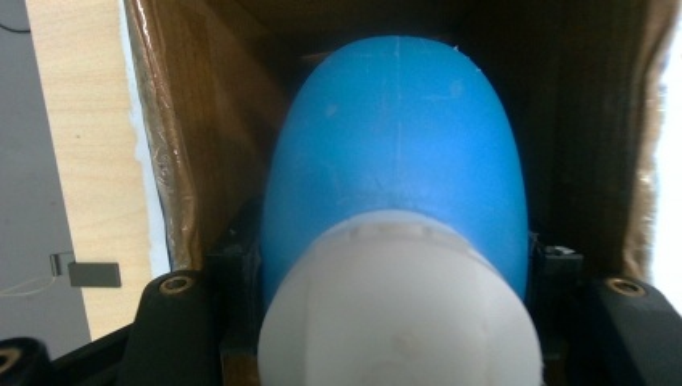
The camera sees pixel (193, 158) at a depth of 8 cm.
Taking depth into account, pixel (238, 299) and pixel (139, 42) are 6 cm apart.
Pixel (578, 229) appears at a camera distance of 7 cm.
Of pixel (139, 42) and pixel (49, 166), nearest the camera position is pixel (139, 42).
